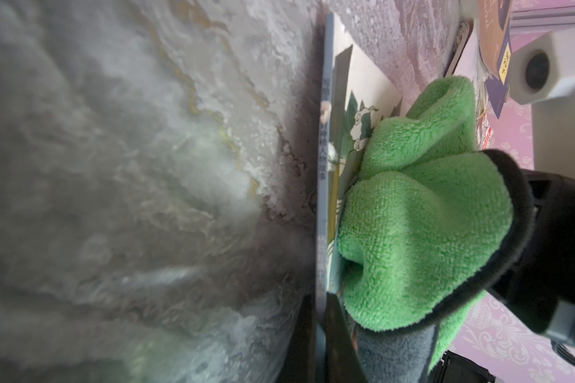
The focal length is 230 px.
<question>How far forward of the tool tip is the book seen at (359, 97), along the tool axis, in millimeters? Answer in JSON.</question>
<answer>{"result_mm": 52}</answer>
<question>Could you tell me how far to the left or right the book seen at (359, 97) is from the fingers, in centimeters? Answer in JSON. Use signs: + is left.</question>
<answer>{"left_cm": -2}</answer>
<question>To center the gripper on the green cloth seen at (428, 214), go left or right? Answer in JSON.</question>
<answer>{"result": "right"}</answer>
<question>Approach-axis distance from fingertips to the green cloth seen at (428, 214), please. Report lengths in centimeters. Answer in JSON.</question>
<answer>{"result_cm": 2}</answer>
